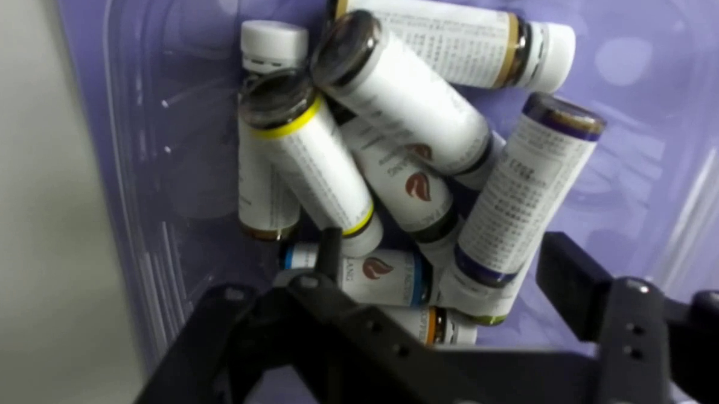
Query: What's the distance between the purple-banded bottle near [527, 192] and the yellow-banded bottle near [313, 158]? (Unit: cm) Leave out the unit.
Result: 6.6
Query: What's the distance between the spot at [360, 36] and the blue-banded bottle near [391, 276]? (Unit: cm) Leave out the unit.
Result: 9.9
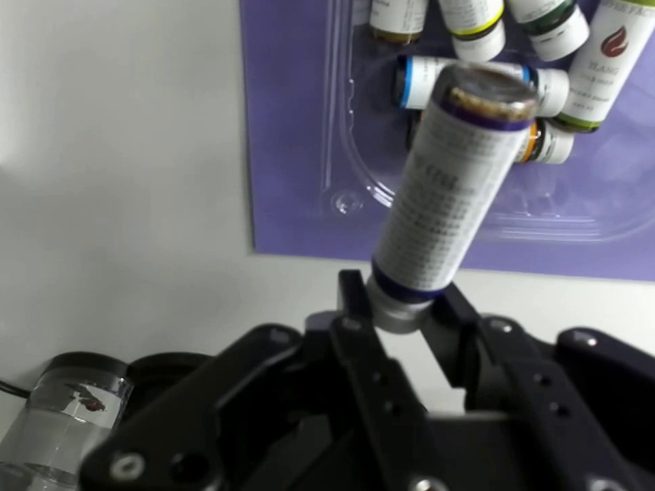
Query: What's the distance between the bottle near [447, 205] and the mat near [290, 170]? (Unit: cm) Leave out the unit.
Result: 17.5
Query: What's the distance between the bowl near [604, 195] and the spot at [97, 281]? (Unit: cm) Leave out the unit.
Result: 33.7
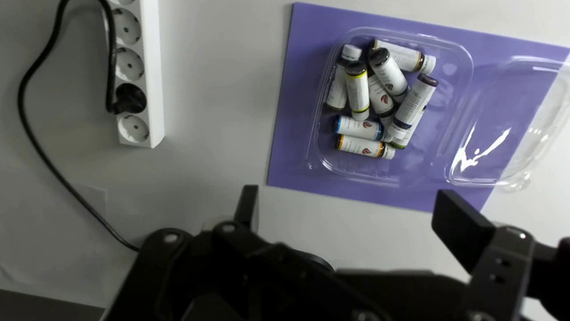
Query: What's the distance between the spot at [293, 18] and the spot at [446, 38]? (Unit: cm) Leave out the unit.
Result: 17.9
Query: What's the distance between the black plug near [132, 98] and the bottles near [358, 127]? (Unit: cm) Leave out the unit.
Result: 28.5
